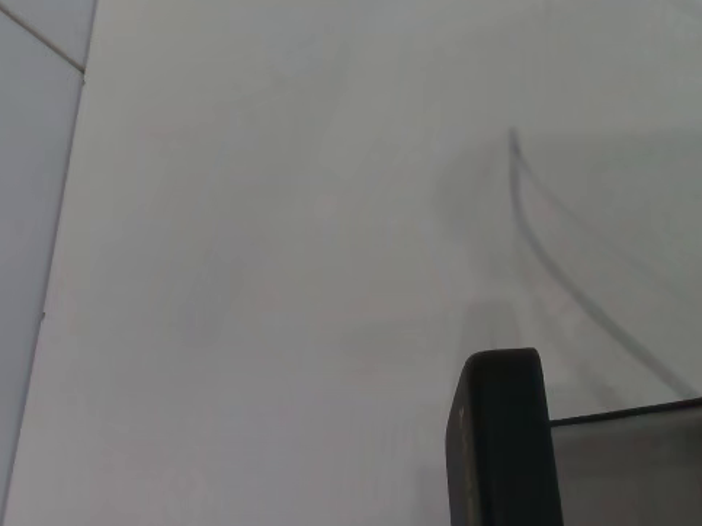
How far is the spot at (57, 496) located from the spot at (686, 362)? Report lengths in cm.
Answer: 27.1
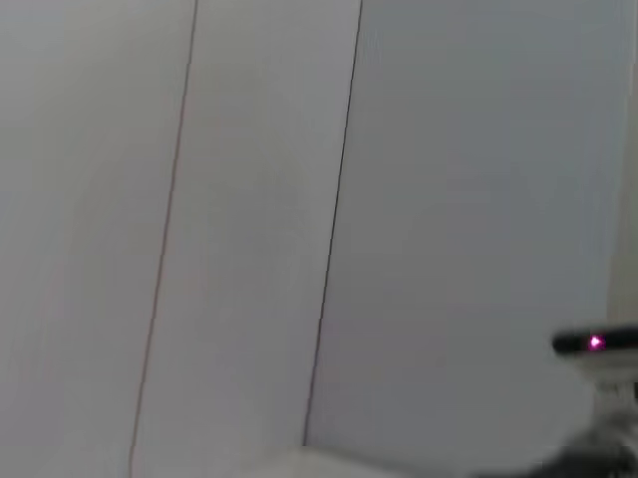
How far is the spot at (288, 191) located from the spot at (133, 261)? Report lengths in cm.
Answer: 29.5
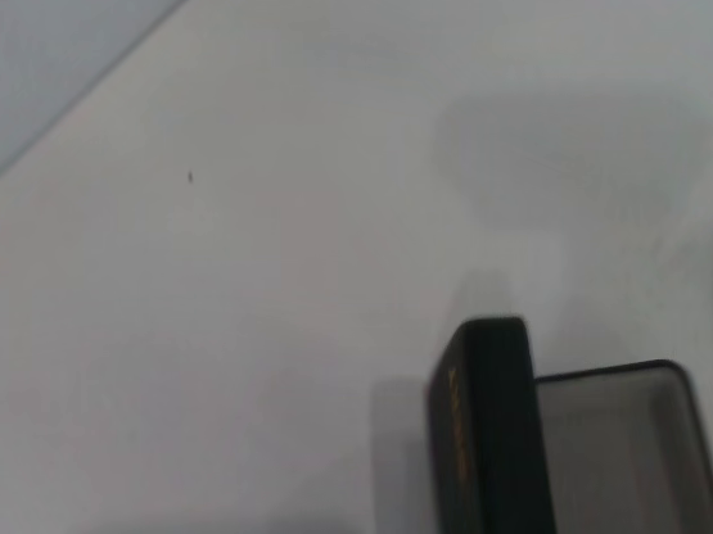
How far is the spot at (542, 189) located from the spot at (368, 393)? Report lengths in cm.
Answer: 10.3
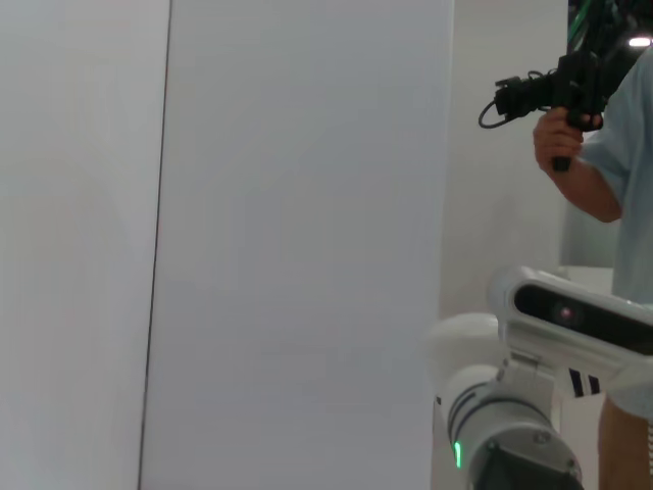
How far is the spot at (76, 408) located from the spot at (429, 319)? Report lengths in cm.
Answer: 45.3
